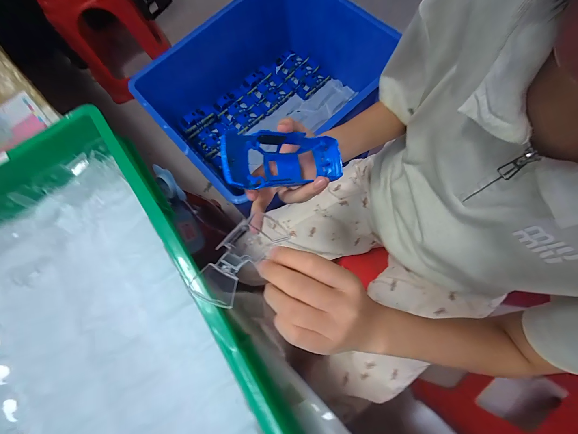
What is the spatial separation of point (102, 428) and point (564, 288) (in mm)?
498

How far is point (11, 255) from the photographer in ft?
1.157

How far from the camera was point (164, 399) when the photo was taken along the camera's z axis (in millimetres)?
289

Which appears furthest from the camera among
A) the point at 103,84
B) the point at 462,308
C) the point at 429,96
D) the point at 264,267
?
the point at 103,84

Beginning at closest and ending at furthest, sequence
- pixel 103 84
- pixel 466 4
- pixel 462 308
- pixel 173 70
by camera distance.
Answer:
pixel 466 4
pixel 462 308
pixel 173 70
pixel 103 84

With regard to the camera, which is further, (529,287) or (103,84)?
(103,84)

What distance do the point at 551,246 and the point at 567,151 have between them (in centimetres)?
10.2

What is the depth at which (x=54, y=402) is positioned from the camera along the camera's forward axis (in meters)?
0.302

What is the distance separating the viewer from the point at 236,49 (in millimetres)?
813

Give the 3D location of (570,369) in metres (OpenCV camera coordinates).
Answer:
(0.267, 0.144, 0.238)

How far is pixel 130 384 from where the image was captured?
296 mm

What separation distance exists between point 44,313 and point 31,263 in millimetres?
74

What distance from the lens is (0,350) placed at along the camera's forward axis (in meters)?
0.329

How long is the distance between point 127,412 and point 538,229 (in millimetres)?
472

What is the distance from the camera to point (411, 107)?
0.355 m

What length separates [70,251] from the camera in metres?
0.347

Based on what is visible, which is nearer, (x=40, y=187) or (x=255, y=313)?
(x=40, y=187)

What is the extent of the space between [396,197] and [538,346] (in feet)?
0.837

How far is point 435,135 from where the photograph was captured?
0.331 meters

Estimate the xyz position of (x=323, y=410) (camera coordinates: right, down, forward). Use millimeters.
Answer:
(41, 228, 296)

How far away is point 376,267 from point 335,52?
752 millimetres

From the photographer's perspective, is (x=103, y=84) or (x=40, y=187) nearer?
(x=40, y=187)

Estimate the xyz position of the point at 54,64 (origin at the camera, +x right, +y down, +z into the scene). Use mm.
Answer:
(-1216, -792, 1304)
